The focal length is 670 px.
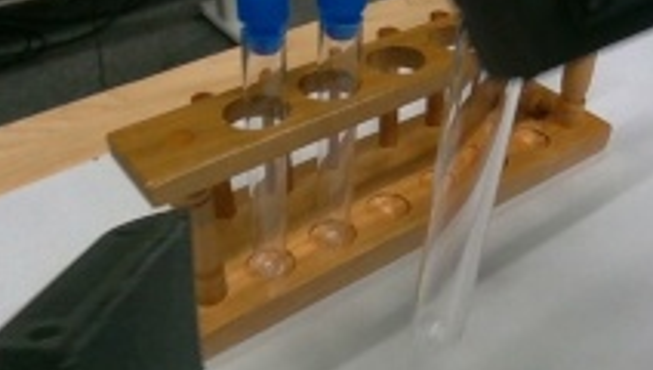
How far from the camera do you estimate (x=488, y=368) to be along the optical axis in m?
0.243

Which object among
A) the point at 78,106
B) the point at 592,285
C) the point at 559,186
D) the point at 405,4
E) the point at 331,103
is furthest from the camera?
the point at 405,4

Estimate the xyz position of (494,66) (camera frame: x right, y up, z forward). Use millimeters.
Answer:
(29, 20, 113)

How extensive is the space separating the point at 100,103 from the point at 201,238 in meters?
0.240

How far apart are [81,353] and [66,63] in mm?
1852

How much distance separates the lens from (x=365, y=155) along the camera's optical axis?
0.327m

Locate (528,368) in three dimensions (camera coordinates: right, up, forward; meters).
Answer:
(0.076, -0.069, 0.242)

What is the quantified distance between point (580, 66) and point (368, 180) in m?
0.119

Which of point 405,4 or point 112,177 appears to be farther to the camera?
point 405,4

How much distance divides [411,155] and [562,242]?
0.082 meters

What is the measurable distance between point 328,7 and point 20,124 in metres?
0.280

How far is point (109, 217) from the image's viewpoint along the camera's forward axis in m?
0.321

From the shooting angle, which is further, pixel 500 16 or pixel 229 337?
pixel 229 337

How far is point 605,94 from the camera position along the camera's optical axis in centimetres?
39.2

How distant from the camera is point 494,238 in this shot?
0.980ft

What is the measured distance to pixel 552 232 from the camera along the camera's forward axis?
0.984ft

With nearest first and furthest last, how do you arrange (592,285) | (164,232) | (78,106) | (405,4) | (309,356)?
(164,232)
(309,356)
(592,285)
(78,106)
(405,4)

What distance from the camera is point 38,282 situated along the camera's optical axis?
0.951 feet

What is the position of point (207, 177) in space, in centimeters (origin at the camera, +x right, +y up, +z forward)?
(-3.6, 0.2, 20.8)

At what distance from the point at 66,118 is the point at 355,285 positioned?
242 millimetres

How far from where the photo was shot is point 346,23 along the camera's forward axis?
217 millimetres

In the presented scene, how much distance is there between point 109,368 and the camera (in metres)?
0.072

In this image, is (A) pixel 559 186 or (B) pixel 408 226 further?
(A) pixel 559 186
